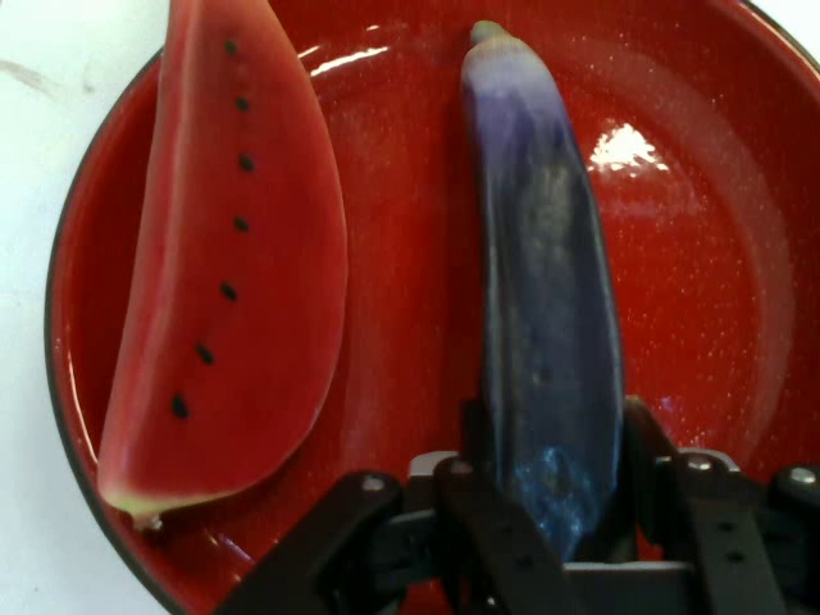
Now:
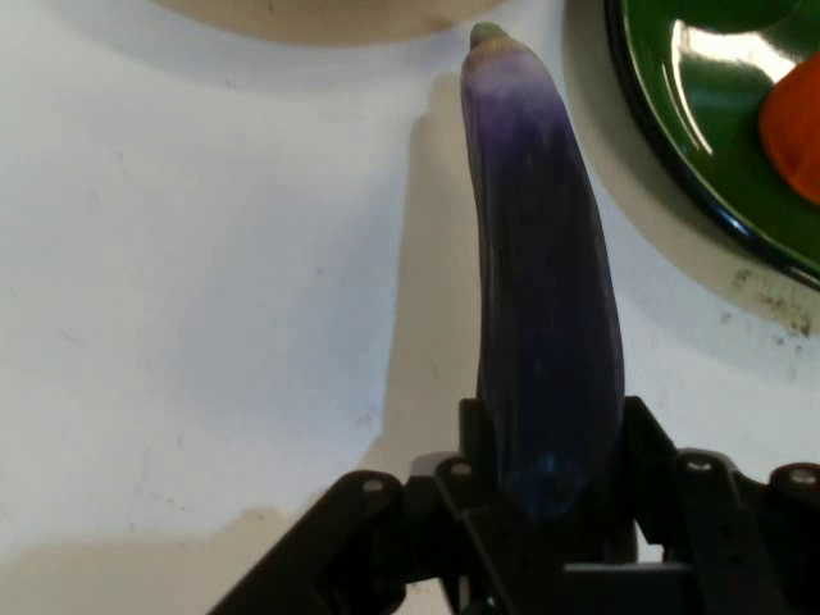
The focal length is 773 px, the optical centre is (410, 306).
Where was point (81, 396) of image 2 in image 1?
out of view
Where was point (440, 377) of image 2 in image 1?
out of view
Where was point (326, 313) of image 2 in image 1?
out of view
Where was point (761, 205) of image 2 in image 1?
out of view
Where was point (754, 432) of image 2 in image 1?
out of view
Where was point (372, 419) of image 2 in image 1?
out of view
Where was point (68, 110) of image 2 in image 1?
out of view
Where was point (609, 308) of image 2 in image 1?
moved
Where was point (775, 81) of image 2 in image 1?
out of view
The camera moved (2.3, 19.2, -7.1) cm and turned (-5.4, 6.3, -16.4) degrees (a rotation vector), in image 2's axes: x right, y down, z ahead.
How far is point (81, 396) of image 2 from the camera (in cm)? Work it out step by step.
Same point in image 1: out of view, so can't triangulate
Depth by eye ≈ 25.8 cm
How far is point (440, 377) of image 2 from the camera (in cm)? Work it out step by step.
Same point in image 1: out of view, so can't triangulate
Depth by eye ≈ 27.1 cm
